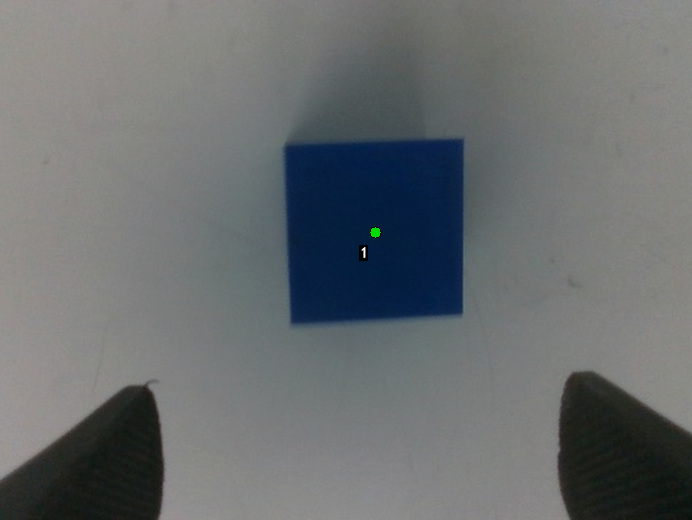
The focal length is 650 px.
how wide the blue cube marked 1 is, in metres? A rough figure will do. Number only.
0.05
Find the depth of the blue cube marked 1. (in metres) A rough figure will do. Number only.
0.19
